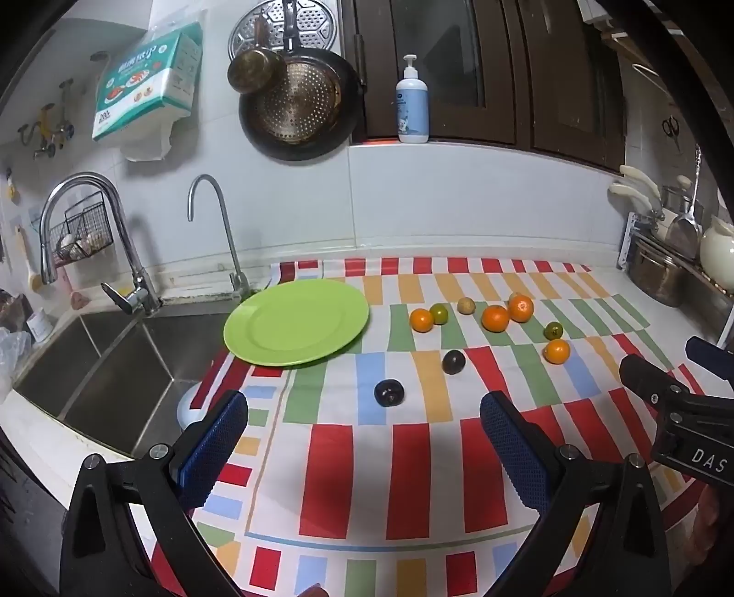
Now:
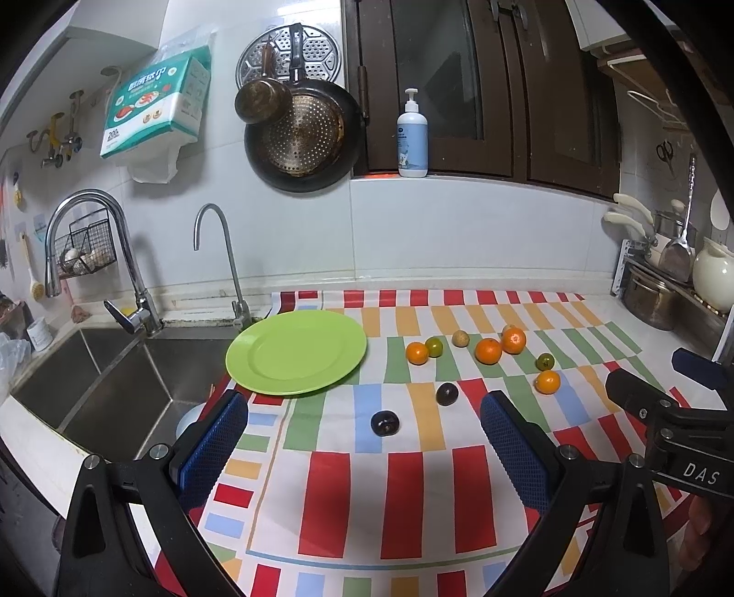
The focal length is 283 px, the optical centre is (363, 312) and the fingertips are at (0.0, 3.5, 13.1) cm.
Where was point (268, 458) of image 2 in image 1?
[267, 432]
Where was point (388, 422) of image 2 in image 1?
[393, 392]
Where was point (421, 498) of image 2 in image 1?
[428, 474]
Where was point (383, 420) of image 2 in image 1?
[387, 390]
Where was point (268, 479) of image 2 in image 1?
[267, 455]
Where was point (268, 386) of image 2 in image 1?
[267, 358]
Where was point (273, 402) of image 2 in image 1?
[272, 373]
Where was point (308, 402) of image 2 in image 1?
[308, 373]
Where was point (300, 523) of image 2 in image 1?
[301, 502]
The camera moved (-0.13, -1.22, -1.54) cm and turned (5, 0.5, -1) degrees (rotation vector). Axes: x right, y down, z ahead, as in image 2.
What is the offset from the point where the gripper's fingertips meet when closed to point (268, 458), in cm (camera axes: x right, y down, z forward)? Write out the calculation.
Same point in image 1: (267, 432)
Lens distortion: too large to triangulate
Depth ≈ 26.0 cm
Right of the camera ≈ -10.2 cm
Down from the camera ≈ 15.6 cm
Offset = (right, down, depth) − fingertips = (-10.2, 15.6, 26.0) − (0.0, 3.5, 13.1) = (-10.2, 12.1, 12.9) cm
Between the fingers? no
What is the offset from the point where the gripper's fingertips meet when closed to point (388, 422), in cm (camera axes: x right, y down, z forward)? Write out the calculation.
Same point in image 1: (393, 392)
Lens distortion: small
Without the rotation = (393, 392) rotated by (-5, -0.5, 1) degrees = (390, 420)
Shift in x = 390 − 388 = 2 px, too small to triangulate
Depth ≈ 28.1 cm
Right of the camera ≈ 2.7 cm
Down from the camera ≈ 11.7 cm
Offset = (right, down, depth) − fingertips = (2.7, 11.7, 28.1) − (0.0, 3.5, 13.1) = (2.7, 8.2, 15.0) cm
Between the fingers? no
